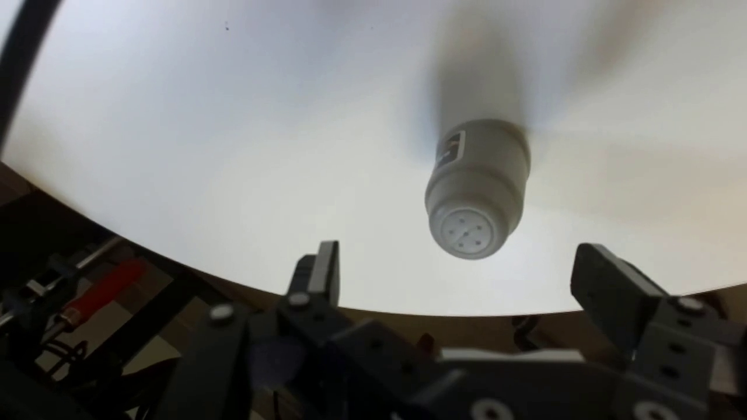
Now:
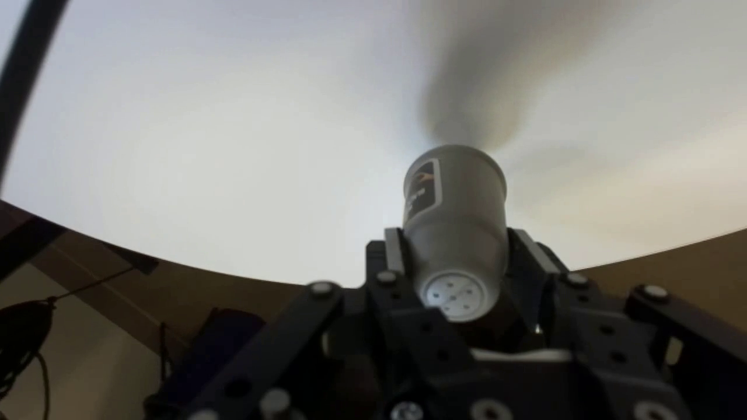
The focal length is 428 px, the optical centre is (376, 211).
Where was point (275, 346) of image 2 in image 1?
on the gripper
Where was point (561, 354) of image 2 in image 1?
on the gripper
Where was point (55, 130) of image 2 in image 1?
[210, 176]
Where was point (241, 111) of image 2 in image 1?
[382, 126]
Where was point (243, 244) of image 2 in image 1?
[384, 273]
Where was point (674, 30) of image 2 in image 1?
out of view
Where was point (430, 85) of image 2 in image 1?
[592, 59]
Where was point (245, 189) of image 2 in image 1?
[386, 211]
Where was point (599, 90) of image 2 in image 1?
out of view
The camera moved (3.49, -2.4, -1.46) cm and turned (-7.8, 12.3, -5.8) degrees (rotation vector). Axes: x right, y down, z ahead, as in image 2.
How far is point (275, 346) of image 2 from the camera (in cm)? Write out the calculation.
Same point in image 1: it moves with the camera, so can't triangulate
Depth: about 9.7 cm
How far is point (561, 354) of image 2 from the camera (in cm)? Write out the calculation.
Same point in image 1: it moves with the camera, so can't triangulate
Depth: about 10.1 cm
